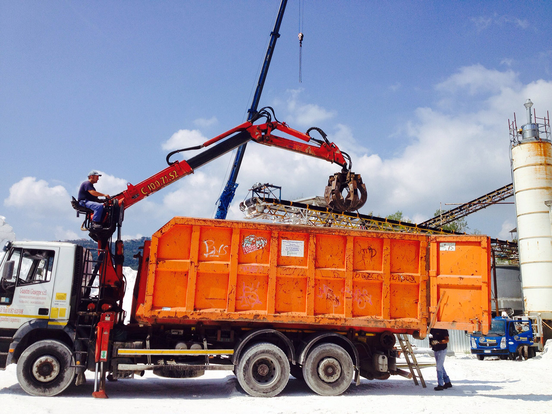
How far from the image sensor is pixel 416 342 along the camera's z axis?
23.1m

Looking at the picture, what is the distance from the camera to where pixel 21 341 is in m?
8.41

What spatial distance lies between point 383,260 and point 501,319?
13.3 meters

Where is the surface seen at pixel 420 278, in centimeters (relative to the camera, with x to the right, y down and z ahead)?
(299, 149, 942)

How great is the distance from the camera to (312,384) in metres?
8.97

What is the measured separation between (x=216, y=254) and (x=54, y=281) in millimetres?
3093

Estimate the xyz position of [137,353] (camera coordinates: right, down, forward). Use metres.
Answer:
(-2.65, 2.81, 8.74)

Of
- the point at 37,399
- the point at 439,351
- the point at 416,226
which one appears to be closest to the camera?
the point at 37,399

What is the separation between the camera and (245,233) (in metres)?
9.20

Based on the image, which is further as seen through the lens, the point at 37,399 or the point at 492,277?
the point at 492,277

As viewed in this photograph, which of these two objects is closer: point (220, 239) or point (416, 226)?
point (220, 239)

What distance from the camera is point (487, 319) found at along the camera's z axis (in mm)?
9102

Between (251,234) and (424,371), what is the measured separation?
7729 millimetres

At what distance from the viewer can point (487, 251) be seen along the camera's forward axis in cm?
922

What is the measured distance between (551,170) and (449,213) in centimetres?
924

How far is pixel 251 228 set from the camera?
30.1 ft

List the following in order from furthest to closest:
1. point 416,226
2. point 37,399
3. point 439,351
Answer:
point 416,226 → point 439,351 → point 37,399

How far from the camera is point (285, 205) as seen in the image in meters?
24.4

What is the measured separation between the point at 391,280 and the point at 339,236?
4.64 ft

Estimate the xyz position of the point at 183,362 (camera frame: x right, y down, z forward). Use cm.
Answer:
(-182, 307, 898)

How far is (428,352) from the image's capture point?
11.5m

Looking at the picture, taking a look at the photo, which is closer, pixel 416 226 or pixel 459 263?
pixel 459 263

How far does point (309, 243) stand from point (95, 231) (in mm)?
4365
